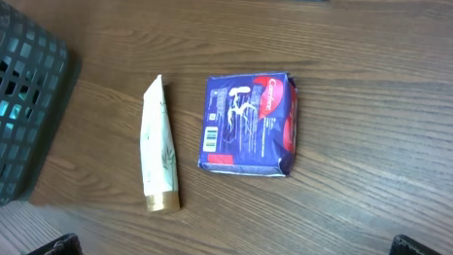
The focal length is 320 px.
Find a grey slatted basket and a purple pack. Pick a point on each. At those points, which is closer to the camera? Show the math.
Grey slatted basket: pixel (1, 68), depth: about 52.2 cm
Purple pack: pixel (250, 108), depth: about 39.7 cm
Depths: 39.7 < 52.2
Closer to the camera: purple pack
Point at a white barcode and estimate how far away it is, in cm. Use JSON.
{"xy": [211, 131], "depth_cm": 42.3}
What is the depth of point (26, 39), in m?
0.541
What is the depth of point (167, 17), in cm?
58.6
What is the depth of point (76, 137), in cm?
62.2
